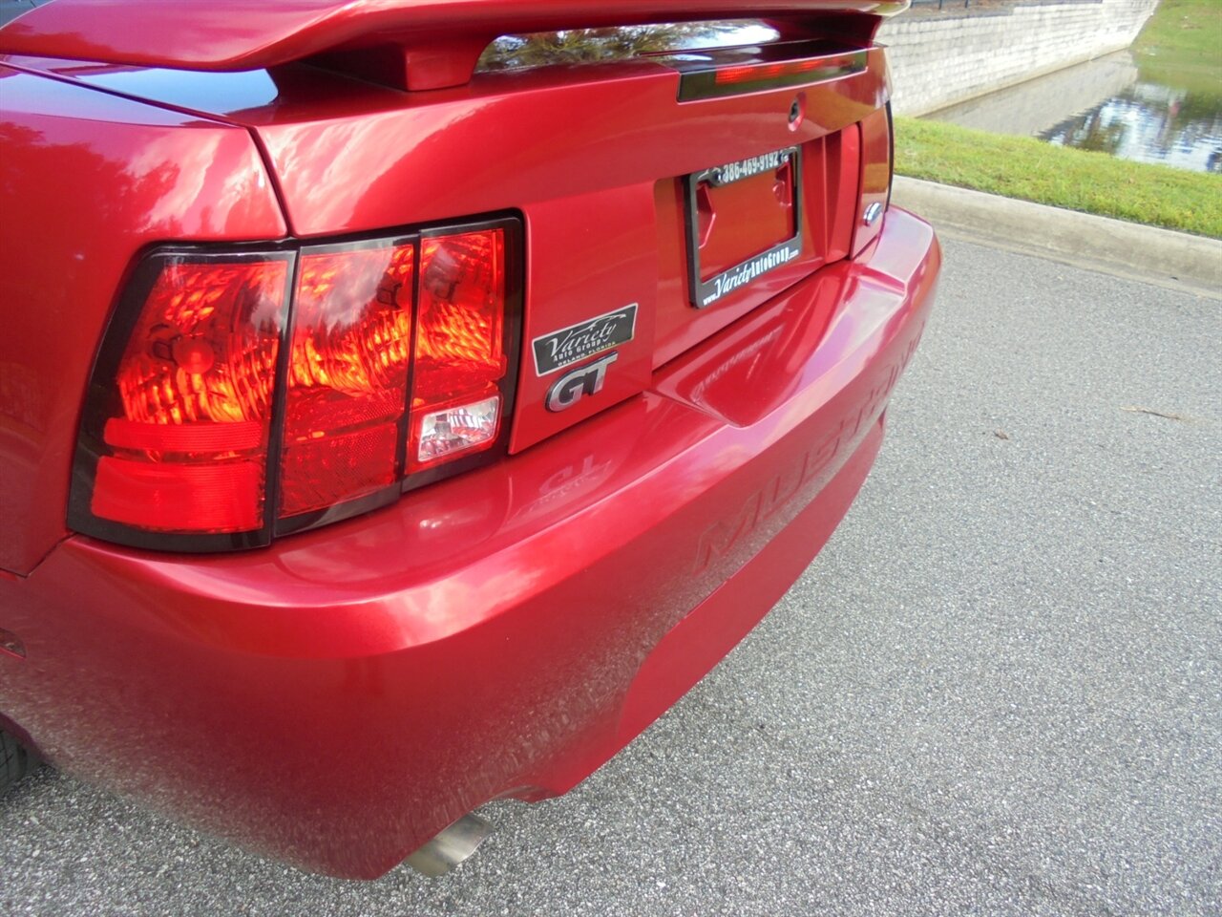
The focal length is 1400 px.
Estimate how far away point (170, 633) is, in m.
1.283
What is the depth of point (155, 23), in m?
1.321
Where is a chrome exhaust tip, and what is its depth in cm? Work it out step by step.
Location: (450, 846)
Edges: (415, 869), (489, 821)
Apparent span = √((489 − 415)² + (869 − 821)²) = 88 px
Actual span ≈ 9.6 cm
Depth = focal length × actual span / apparent span = 1400 × 9.6 / 88 = 152.7 cm
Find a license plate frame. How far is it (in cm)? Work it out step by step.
Location: (751, 262)
Edges: (702, 309), (775, 151)
Apparent span = √((775 − 702)² + (309 − 151)²) = 174 px
Actual span ≈ 21.5 cm
Depth = focal length × actual span / apparent span = 1400 × 21.5 / 174 = 173.0 cm
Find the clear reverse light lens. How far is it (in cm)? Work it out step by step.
Location: (458, 429)
Edges: (417, 450), (500, 409)
Apparent span = √((500 − 417)² + (450 − 409)²) = 93 px
Actual span ≈ 9.2 cm
Depth = focal length × actual span / apparent span = 1400 × 9.2 / 93 = 138.5 cm
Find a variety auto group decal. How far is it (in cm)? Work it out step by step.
Location: (583, 340)
Edges: (536, 359), (636, 317)
Apparent span = √((636 − 536)² + (359 − 317)²) = 108 px
Actual span ≈ 11.4 cm
Depth = focal length × actual span / apparent span = 1400 × 11.4 / 108 = 147.8 cm
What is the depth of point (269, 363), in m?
1.267
